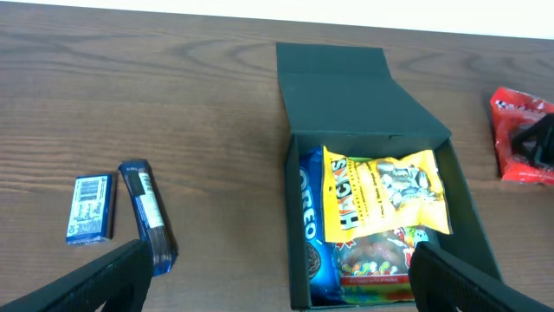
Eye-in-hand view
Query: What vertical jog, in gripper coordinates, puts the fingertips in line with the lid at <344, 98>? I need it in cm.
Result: down: 3.1
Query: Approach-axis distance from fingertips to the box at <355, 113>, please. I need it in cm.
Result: 28.5
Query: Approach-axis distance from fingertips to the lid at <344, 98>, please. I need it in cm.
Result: 33.1
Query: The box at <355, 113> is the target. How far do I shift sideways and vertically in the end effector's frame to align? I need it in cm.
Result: right: 10.0, down: 4.0
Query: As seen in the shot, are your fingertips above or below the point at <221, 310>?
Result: above
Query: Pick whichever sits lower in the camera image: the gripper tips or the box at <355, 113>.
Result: the gripper tips
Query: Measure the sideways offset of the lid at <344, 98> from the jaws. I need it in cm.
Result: right: 9.4
